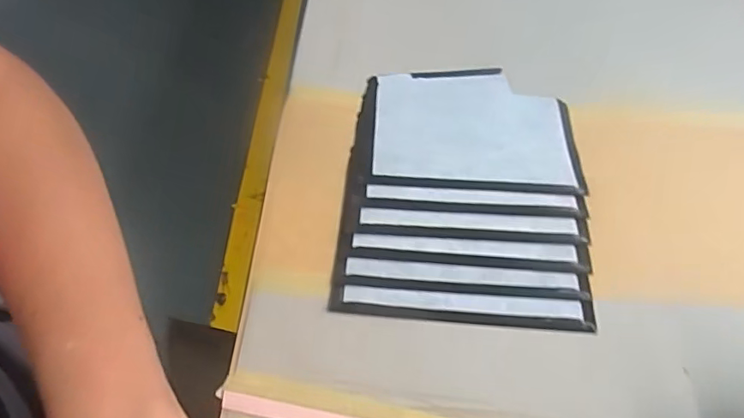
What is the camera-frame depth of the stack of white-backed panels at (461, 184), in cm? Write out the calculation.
Edges: (340, 214), (589, 214)
Real span across the line of sight ≈ 18.9 cm
Apparent span = 589 - 340 = 249 px
Focal length ≈ 530 px
Distance from the camera = focal length * real span / apparent span = 530 * 18.9 / 249 = 40.2 cm
